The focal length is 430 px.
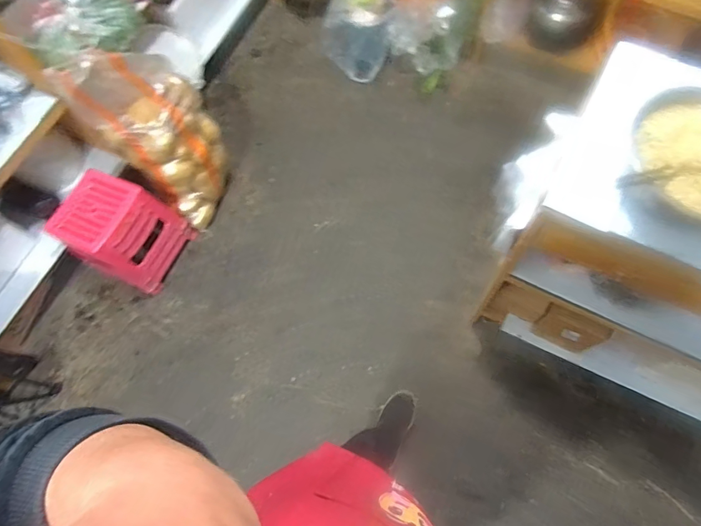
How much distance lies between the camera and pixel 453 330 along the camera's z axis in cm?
144.0

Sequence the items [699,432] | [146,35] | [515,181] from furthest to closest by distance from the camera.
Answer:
1. [146,35]
2. [699,432]
3. [515,181]

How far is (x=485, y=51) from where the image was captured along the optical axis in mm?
1755

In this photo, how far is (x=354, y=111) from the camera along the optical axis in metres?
1.832

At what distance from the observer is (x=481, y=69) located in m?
1.810

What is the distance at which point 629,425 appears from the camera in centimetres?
124.6

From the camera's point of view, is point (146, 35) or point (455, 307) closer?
point (455, 307)

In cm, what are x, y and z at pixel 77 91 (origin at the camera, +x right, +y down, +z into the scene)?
(-73.8, -46.3, 125.5)

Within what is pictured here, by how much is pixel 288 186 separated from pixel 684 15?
4.995ft

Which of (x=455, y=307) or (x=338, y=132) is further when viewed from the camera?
(x=338, y=132)

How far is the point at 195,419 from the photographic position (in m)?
1.429

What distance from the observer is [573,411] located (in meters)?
1.289

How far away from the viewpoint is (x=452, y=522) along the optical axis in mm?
1268

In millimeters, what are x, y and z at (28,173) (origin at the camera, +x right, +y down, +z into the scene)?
(-974, -269, 1407)

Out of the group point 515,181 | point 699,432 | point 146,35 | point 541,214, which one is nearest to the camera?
point 541,214

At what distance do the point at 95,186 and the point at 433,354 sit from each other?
1.219m

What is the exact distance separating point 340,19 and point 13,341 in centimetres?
165.5

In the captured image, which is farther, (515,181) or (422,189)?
(422,189)

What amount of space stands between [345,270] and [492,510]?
2.945 feet

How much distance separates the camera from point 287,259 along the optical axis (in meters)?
1.589

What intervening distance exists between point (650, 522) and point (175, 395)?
152.0 cm

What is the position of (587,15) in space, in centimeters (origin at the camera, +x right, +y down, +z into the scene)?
(85.1, -87.9, 150.8)

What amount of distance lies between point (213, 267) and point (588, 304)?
48.15 inches
